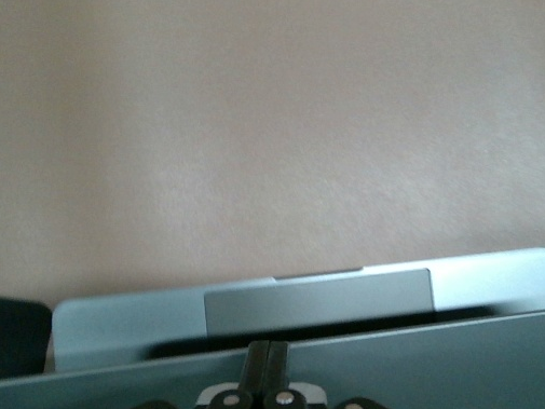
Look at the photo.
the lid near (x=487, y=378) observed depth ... 0.15 meters
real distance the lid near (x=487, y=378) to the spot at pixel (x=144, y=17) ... 0.27 meters
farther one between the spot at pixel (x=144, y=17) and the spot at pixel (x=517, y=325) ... the spot at pixel (x=144, y=17)
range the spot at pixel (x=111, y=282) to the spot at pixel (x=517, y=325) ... 0.21 meters
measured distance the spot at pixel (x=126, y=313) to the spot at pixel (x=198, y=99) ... 0.13 meters
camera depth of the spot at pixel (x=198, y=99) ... 0.26 meters
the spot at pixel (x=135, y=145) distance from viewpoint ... 0.26 meters
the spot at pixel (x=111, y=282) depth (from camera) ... 0.25 meters
